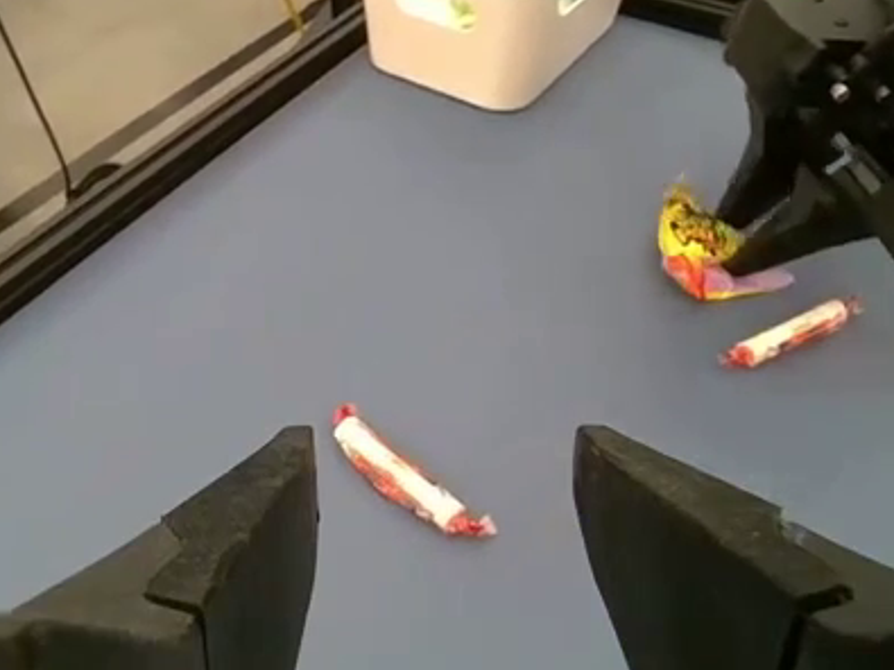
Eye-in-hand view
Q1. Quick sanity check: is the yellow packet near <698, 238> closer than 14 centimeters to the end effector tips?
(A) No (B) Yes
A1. (A) No

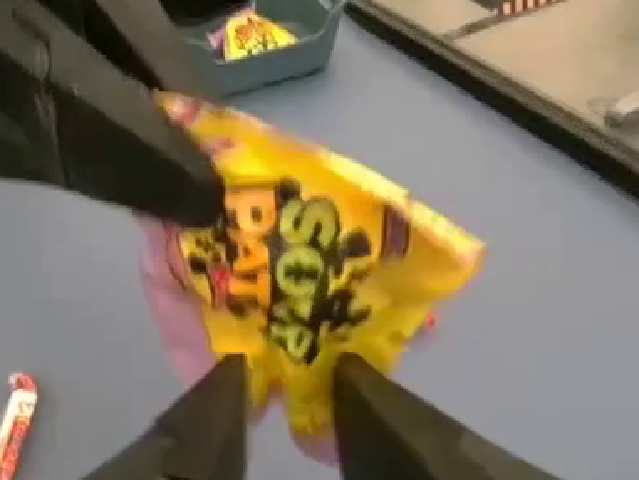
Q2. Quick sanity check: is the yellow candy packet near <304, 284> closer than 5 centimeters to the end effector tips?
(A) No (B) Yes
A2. (B) Yes

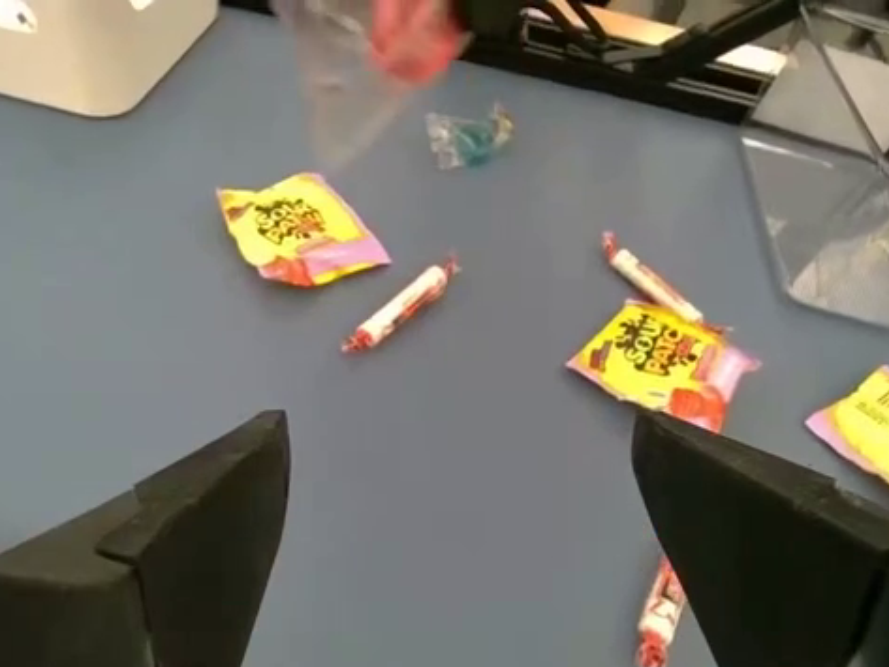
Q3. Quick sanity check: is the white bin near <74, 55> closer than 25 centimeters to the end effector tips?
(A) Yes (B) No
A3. (B) No

